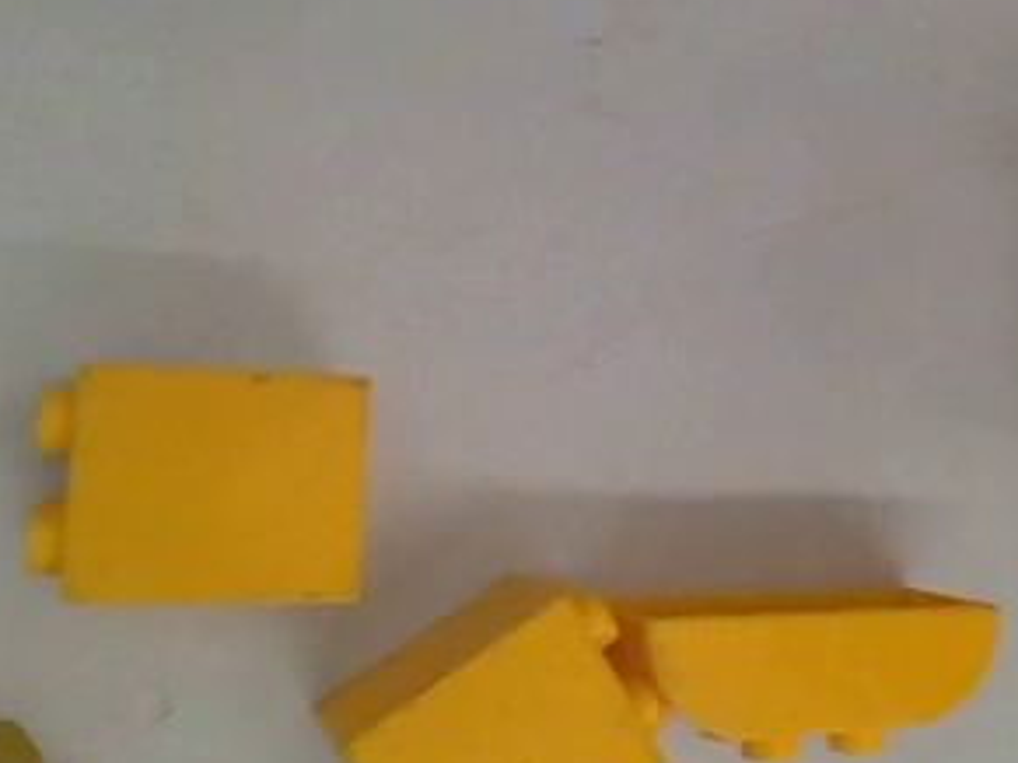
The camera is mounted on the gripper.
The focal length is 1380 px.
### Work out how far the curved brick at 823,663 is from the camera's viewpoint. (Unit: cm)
~21.7 centimeters

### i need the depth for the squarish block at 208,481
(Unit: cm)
~18.4 centimeters

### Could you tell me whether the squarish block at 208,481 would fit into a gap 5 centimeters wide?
yes

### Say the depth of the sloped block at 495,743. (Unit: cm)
~19.5 centimeters

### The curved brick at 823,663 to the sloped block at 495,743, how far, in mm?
~53 millimeters

